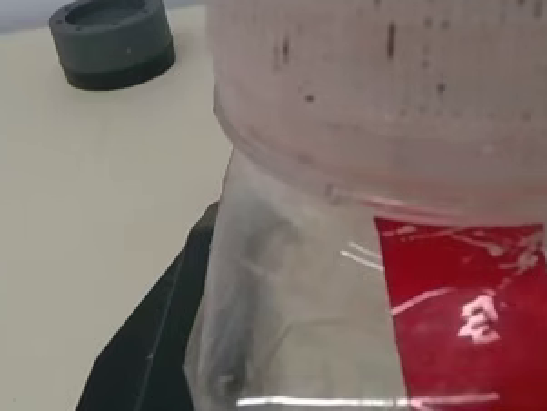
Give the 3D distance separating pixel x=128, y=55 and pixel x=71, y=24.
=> ~3.6 cm
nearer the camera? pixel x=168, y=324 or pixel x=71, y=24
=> Pixel x=168, y=324
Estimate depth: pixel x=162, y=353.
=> ~6.9 cm
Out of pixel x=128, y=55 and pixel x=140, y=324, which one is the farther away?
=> Pixel x=128, y=55
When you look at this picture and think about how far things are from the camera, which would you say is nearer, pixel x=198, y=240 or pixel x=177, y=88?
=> Pixel x=198, y=240
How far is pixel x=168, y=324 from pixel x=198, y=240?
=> ~1.0 cm
